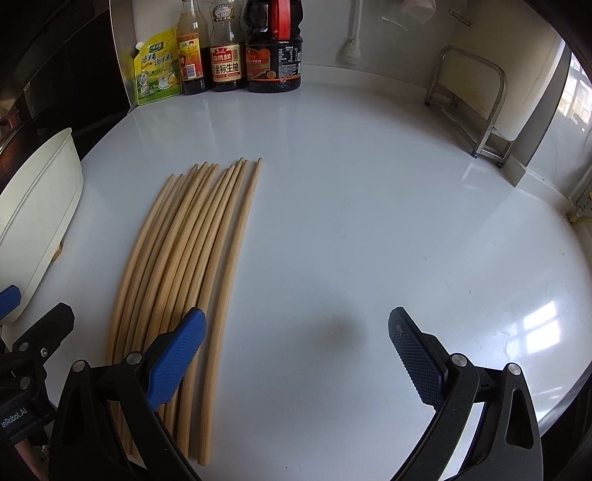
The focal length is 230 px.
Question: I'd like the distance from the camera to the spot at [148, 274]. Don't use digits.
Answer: thirteen centimetres

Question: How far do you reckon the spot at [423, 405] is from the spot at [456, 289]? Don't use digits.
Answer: nine centimetres

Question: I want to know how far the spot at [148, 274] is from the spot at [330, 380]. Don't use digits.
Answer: thirteen centimetres

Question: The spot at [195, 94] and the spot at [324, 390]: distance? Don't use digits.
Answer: fifty centimetres

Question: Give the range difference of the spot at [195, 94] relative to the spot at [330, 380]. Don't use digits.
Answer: twenty-three centimetres

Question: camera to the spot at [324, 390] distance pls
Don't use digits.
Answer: eleven centimetres

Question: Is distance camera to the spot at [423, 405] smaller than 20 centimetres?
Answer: yep

